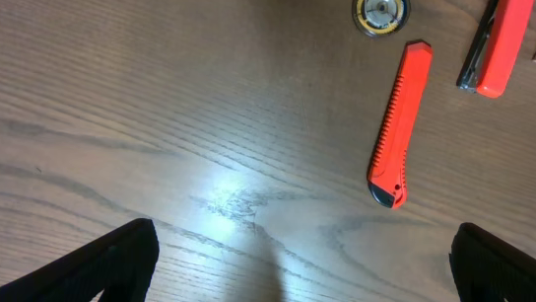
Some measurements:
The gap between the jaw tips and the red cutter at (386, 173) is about 0.203 metres.
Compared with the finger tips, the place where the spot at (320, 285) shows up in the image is lower.
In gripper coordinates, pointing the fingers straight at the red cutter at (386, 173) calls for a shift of 0.075 metres to the right and 0.090 metres down.
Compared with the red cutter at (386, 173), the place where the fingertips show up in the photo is lower.
